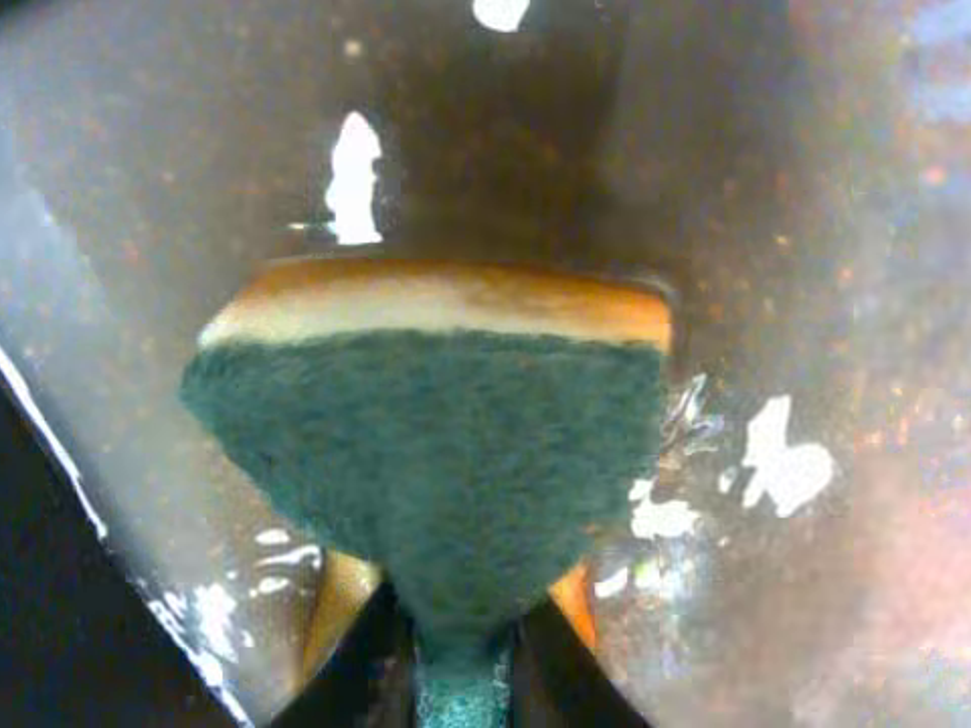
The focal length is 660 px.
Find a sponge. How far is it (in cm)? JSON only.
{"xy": [427, 393], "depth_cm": 7.4}
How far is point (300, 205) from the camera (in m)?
0.087
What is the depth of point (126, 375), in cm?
10.0
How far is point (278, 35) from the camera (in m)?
0.081
